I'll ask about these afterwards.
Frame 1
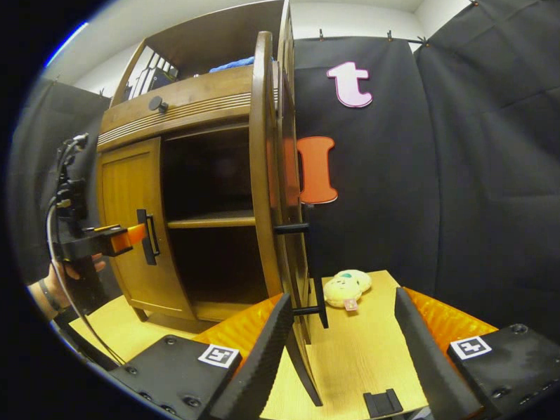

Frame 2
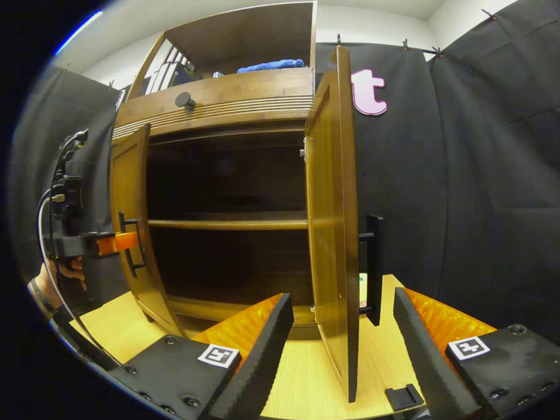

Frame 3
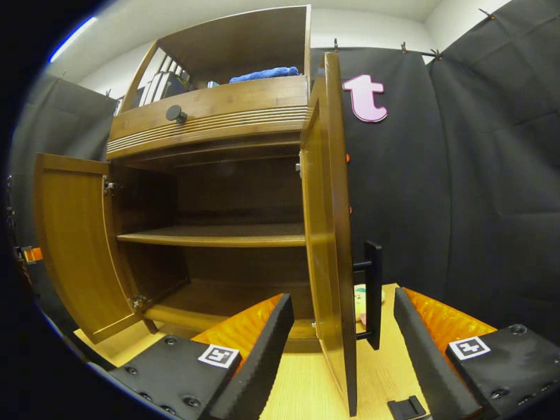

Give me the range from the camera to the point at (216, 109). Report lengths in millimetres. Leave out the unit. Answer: 433
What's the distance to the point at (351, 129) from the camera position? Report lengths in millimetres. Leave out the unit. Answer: 887
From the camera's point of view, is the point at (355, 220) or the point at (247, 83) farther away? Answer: point at (355, 220)
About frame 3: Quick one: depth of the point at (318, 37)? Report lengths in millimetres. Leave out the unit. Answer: 934
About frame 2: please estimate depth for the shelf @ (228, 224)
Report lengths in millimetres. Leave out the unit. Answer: 468
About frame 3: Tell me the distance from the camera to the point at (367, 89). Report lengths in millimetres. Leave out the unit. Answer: 852
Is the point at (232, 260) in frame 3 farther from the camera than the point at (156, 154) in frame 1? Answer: yes
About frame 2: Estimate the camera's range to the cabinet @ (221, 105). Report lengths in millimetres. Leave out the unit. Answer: 439
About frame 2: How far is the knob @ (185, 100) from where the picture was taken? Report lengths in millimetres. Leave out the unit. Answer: 413
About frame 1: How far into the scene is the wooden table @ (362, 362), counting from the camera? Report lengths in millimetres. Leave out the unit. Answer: 385
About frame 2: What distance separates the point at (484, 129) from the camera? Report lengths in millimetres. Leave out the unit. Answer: 581
